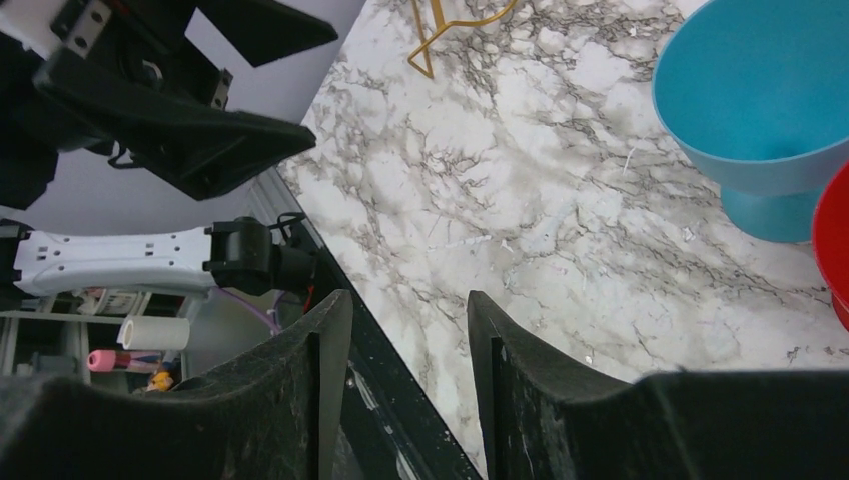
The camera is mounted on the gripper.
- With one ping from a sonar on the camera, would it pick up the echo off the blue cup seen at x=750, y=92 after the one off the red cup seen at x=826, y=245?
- yes
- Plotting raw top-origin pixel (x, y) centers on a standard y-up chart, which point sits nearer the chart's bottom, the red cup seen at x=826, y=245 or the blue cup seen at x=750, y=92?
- the blue cup
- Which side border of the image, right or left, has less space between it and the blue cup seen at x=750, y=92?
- right
